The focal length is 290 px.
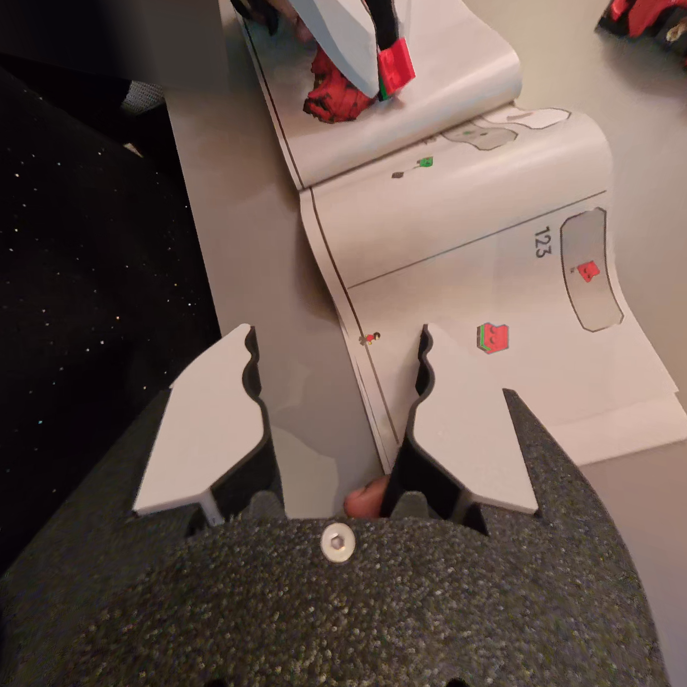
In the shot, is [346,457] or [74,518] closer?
[74,518]

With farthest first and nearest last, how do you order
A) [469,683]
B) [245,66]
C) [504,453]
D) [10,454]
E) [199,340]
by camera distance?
[245,66], [199,340], [10,454], [504,453], [469,683]

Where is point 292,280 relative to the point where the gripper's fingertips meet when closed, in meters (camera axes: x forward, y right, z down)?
(0.019, -0.027, -0.027)

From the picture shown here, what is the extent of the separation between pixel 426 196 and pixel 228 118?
0.496 feet

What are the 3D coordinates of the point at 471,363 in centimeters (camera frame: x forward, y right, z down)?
(10.1, 4.5, 0.7)

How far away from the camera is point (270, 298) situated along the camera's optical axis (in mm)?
163

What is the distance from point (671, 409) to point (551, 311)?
0.060 m

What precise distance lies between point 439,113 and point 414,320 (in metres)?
0.106

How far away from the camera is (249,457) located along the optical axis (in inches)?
2.67

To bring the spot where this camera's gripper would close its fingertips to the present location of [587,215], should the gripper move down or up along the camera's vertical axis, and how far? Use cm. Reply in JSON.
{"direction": "up", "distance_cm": 4.9}

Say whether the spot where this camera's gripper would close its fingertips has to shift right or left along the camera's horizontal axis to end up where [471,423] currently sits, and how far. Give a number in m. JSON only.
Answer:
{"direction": "right", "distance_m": 0.036}

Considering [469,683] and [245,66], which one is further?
[245,66]

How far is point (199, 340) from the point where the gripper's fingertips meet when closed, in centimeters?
8.7

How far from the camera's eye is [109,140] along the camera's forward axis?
197 millimetres

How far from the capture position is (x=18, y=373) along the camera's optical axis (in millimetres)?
123

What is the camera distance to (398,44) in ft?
0.441

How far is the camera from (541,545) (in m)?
0.054

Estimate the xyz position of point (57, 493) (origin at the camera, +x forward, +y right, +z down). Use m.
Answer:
(0.131, -0.130, 0.068)

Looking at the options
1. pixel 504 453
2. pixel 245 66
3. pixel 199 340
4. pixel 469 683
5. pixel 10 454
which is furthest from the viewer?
pixel 245 66

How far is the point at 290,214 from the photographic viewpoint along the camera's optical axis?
0.171 m

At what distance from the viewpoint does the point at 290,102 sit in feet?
0.561

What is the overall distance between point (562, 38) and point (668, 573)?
265 mm

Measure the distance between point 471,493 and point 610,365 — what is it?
0.381 feet

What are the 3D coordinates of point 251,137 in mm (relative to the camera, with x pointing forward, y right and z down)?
(186, -59, -133)

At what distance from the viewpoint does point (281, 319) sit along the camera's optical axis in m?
0.160

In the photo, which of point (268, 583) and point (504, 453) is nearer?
point (268, 583)

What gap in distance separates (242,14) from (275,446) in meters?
0.277
